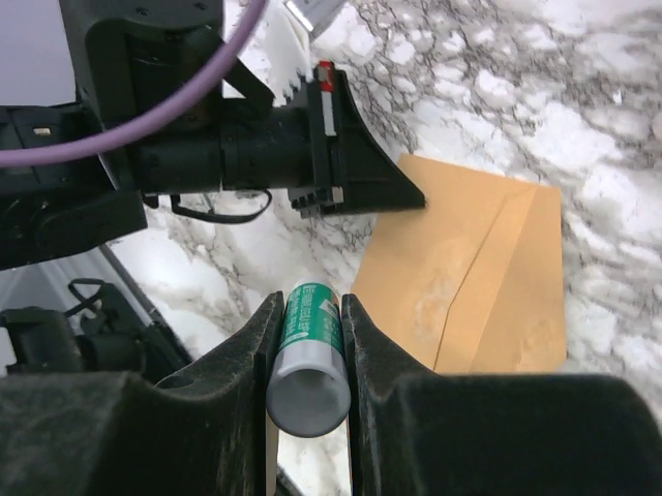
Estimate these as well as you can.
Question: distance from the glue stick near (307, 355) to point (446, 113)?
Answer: 29.3 centimeters

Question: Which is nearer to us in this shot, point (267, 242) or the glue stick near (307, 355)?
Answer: the glue stick near (307, 355)

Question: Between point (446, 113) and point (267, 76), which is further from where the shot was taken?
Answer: point (267, 76)

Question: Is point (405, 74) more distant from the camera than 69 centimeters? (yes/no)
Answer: no

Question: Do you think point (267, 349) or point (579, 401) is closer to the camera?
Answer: point (579, 401)

